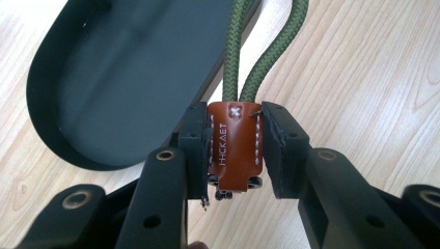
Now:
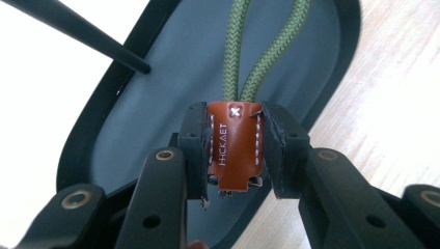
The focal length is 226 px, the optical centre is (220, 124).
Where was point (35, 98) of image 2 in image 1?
[13, 32]
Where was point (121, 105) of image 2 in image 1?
[87, 35]
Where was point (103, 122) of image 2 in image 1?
[71, 50]
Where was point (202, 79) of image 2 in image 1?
[154, 11]
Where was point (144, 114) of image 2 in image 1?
[106, 42]
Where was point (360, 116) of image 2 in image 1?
hidden
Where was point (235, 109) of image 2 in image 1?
moved
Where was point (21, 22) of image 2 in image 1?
out of view
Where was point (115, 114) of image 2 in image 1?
[81, 43]
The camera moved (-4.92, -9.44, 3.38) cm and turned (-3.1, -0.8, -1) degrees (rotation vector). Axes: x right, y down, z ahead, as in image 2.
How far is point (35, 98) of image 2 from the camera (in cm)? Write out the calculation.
Match in image 1: (13, 32)
Lens distortion: small
With the camera's turn undone = (13, 32) rotated by (3.1, 0.8, 1) degrees = (16, 15)
Disparity in y = 15 - 98 = -83 px
Pixels from centre = 15 - 124 = -109 px
Depth = (focal length * move down - pixels from centre * move ahead) / disparity = (226 * (-9.44) - (-109) * 3.38) / (-83) = (-2133.44 - (-368.42)) / (-83) = -1765.02 / (-83) = 21.3 cm
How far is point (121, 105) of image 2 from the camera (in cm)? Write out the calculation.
Match in image 1: (87, 35)
Lens distortion: small
With the camera's turn undone = (87, 35) rotated by (3.1, 0.8, 1) degrees = (90, 19)
Disparity in y = 19 - 105 = -86 px
Pixels from centre = 19 - 124 = -105 px
Depth = (focal length * move down - pixels from centre * move ahead) / disparity = (226 * (-9.44) - (-105) * 3.38) / (-86) = (-2133.44 - (-354.9)) / (-86) = -1778.54 / (-86) = 20.7 cm
